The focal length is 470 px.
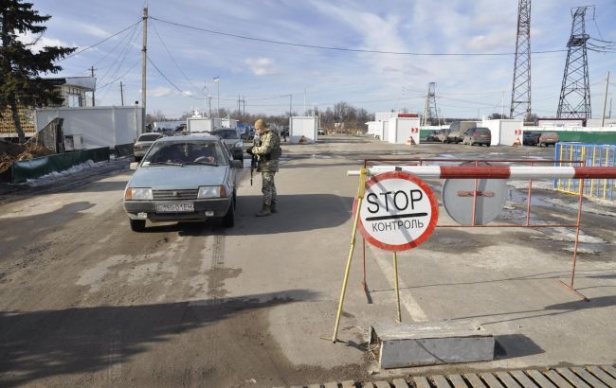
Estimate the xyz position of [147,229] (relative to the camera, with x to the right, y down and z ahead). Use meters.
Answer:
(-2.72, 0.60, 7.95)

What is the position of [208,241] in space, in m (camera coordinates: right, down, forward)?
(-1.53, 0.73, 7.20)

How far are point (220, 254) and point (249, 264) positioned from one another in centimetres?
68

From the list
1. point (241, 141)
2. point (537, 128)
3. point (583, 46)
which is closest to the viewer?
point (241, 141)

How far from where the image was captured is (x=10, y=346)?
3803 millimetres

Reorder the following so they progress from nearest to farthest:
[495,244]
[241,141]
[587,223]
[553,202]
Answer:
[495,244] → [587,223] → [553,202] → [241,141]

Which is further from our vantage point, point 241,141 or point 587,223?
point 241,141

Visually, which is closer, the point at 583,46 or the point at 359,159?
the point at 359,159

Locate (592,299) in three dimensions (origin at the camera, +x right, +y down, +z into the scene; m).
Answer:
(2.93, 1.09, 4.82)

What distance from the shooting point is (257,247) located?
6.86 meters

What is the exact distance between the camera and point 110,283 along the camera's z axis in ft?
17.5

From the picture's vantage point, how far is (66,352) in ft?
12.2

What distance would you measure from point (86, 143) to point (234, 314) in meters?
33.7

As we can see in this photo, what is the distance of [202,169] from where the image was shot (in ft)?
26.3

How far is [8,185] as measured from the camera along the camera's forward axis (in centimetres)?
1412

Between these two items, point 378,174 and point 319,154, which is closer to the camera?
point 378,174

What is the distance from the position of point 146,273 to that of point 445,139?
50.2m

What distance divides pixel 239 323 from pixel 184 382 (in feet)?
3.28

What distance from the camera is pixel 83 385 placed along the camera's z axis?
3.29 meters

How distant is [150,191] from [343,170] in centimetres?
1204

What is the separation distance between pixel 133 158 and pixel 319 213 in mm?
21562

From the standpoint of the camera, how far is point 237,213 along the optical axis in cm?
947

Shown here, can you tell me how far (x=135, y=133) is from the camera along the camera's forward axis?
36.9 meters
